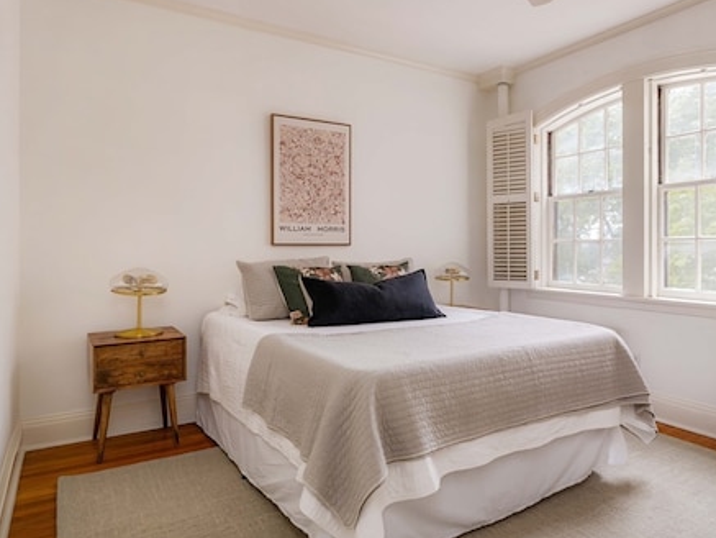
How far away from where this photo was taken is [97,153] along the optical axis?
332cm

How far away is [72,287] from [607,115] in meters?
3.80

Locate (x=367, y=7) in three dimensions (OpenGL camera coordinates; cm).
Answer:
(8, 169, -339)

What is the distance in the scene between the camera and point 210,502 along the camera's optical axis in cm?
245

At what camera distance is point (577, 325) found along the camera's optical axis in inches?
106

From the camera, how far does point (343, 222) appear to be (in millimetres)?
4049

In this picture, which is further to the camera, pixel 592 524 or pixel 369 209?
pixel 369 209

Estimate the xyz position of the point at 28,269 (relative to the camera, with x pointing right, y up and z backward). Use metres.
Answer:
(-1.82, 0.00, -3.19)

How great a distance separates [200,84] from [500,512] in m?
3.10

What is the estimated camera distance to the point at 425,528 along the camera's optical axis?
1.97 metres

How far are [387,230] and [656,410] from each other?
236cm

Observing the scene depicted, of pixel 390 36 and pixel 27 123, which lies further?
pixel 390 36

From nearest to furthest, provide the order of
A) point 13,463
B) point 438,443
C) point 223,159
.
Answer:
1. point 438,443
2. point 13,463
3. point 223,159

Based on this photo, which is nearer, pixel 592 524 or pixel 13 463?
pixel 592 524

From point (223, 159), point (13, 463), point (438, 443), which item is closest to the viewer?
point (438, 443)

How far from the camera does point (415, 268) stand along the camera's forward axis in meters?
4.39

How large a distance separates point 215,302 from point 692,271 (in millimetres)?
3165

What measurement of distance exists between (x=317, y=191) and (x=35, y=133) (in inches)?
66.8

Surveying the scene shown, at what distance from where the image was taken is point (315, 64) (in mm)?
3953

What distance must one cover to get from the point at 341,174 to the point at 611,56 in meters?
2.16

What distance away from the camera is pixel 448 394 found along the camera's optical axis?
197 centimetres

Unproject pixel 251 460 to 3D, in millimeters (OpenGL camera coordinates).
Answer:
(-500, -923, -2629)

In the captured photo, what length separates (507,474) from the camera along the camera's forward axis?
2.16 meters
